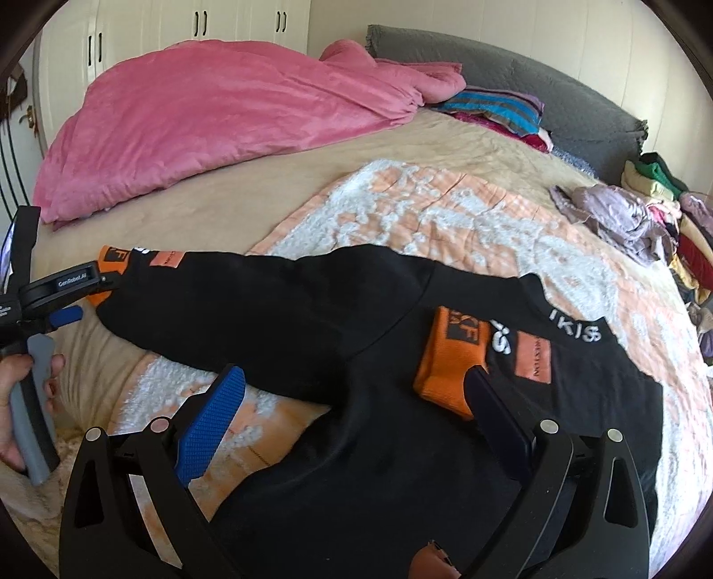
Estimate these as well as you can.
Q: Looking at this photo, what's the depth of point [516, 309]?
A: 23.9 centimeters
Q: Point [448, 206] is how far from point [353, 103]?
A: 44.4 centimeters
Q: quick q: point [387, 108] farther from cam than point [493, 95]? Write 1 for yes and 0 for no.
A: 0
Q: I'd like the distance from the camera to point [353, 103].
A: 59.9 centimeters
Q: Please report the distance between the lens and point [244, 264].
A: 25.8 centimeters
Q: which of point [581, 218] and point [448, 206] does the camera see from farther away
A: point [581, 218]
